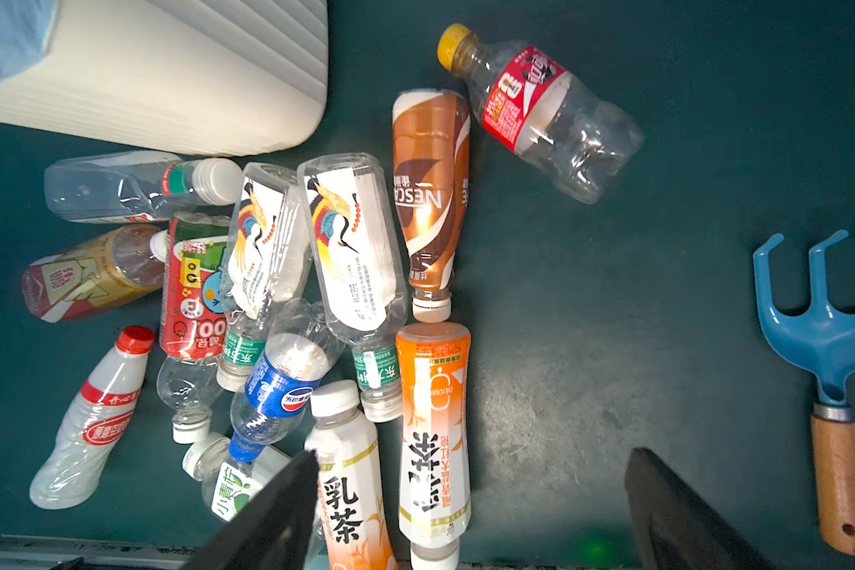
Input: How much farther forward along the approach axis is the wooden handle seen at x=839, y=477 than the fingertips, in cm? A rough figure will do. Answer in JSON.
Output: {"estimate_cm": 9}
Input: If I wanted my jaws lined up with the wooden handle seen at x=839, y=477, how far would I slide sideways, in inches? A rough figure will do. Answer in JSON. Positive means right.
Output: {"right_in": 10}
